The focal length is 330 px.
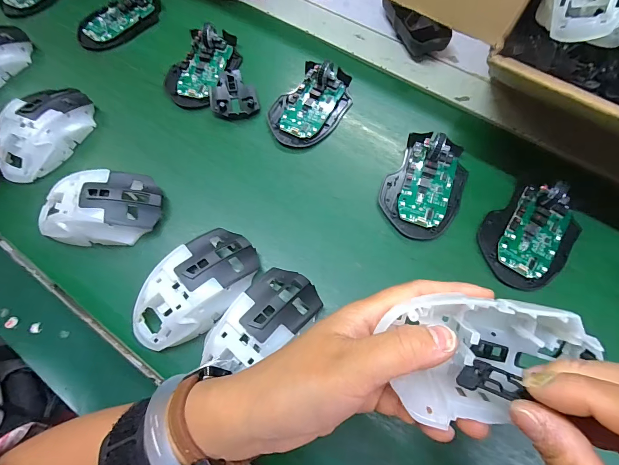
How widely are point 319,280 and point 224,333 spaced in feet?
0.299

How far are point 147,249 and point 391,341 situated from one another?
0.250 m

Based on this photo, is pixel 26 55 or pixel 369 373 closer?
pixel 369 373

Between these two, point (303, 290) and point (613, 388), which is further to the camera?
point (303, 290)

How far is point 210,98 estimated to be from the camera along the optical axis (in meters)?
0.362

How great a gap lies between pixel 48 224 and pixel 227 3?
363 mm

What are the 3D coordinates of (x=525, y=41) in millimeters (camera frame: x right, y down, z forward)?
(176, -156, 265)

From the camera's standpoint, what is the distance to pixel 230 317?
0.247 metres

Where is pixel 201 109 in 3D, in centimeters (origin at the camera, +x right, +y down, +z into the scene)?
(-12.1, -13.7, 36.6)

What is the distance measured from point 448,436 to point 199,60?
0.426 meters

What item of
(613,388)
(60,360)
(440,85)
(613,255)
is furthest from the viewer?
(440,85)

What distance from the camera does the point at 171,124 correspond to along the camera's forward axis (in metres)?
0.359

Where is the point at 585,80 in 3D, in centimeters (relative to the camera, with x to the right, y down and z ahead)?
(22.7, -12.4, 26.7)

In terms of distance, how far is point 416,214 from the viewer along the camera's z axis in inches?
12.07

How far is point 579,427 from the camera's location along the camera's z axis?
13.4cm

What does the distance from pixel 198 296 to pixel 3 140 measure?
258 mm

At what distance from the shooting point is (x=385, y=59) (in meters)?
0.397

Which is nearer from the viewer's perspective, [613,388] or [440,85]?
[613,388]

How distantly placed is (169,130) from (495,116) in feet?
1.178

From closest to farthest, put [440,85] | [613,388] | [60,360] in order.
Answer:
[613,388]
[60,360]
[440,85]

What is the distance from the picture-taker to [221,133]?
1.172ft

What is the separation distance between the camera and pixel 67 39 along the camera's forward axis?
402mm

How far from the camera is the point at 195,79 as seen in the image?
0.375m
